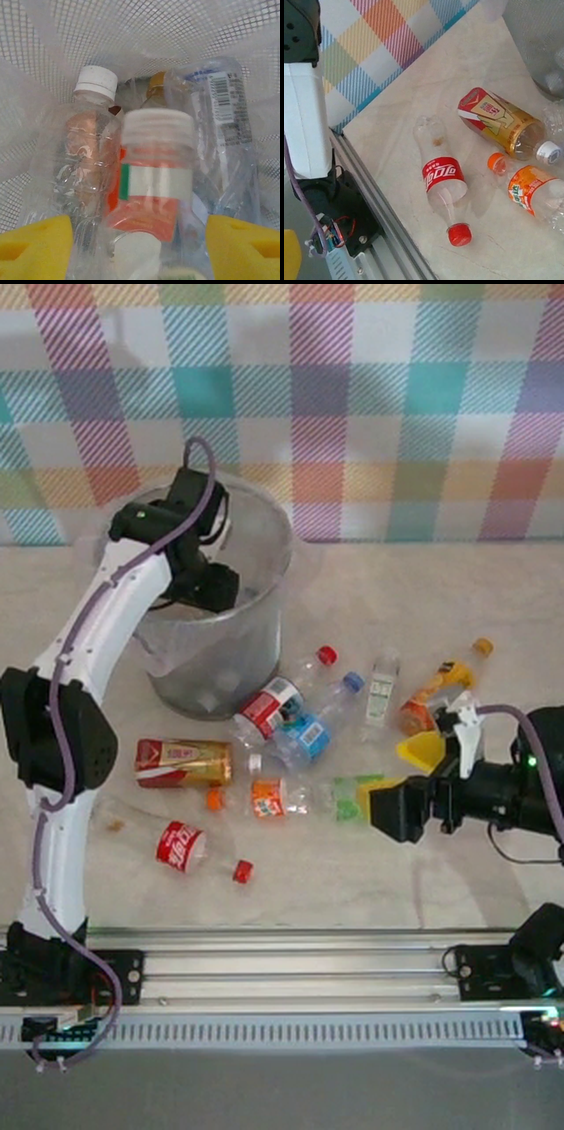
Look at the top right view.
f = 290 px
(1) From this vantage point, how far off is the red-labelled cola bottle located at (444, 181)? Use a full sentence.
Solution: The camera sees the red-labelled cola bottle located at (444, 181) at a depth of 41.4 cm.
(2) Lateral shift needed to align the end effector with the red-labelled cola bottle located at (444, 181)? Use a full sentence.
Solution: Compared with the fingertips, the red-labelled cola bottle located at (444, 181) sits off to the side by 0.8 cm right.
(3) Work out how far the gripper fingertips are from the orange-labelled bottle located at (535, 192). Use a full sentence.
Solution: The separation between the fingertips and the orange-labelled bottle located at (535, 192) measures 27.1 cm.
